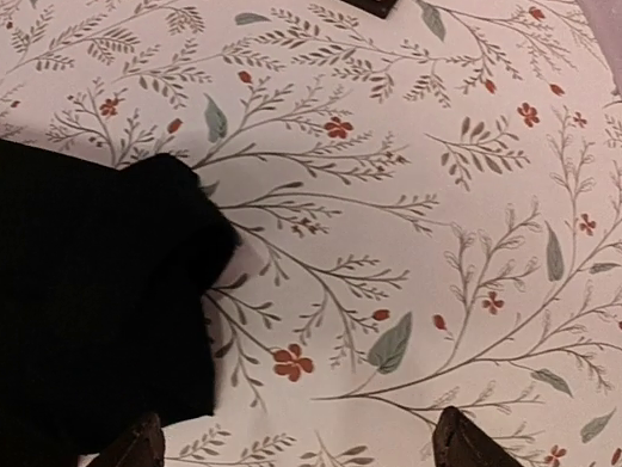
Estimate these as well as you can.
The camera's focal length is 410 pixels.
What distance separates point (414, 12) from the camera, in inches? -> 9.6in
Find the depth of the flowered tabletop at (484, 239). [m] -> 0.209m
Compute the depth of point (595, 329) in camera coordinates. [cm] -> 19.9cm
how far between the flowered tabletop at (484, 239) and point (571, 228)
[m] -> 0.064m
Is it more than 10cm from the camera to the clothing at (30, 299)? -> Yes
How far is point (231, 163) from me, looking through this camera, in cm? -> 21.2cm
